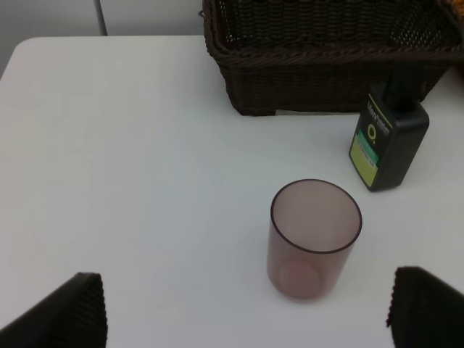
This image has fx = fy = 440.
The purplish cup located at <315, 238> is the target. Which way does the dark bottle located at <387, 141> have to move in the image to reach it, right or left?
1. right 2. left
2

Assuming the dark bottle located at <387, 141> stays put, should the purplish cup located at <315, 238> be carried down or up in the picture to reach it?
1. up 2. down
1

